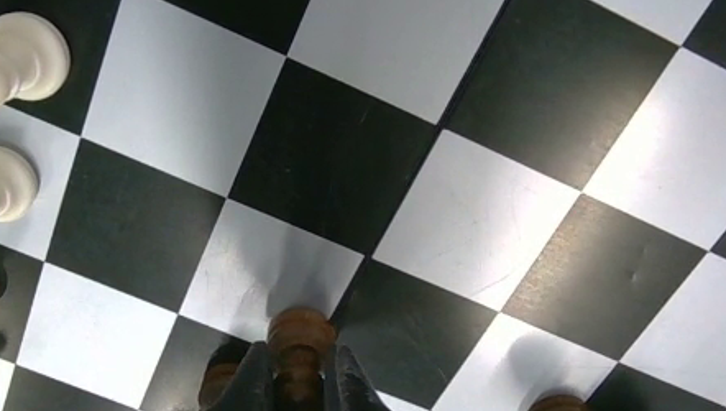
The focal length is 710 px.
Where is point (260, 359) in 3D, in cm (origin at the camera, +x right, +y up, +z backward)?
(-1.9, -2.8, -12.8)

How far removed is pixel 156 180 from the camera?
14.4 centimetres

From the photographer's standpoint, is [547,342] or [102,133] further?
[547,342]

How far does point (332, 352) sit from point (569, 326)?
0.185 feet

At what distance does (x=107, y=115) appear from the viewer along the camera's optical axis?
138 millimetres

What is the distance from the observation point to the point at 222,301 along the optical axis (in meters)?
0.156

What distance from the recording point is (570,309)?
0.520 feet

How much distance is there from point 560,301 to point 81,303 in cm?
10.7

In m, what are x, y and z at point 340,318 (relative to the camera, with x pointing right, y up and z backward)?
(-0.005, -0.025, -0.158)

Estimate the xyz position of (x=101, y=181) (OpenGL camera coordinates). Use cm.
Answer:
(-5.4, 0.5, -14.3)

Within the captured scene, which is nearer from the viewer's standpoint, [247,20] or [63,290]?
[247,20]

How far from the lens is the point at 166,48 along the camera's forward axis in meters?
0.133

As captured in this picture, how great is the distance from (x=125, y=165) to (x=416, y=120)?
0.059m

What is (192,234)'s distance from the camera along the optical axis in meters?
0.149

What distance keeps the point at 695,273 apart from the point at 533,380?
1.65 inches

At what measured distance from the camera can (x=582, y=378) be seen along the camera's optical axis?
0.545 ft

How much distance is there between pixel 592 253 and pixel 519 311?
0.020 m

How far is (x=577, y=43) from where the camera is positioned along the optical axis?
0.135 m

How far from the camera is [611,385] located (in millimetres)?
167

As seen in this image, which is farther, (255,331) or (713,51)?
(255,331)

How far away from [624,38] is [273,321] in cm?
9.0
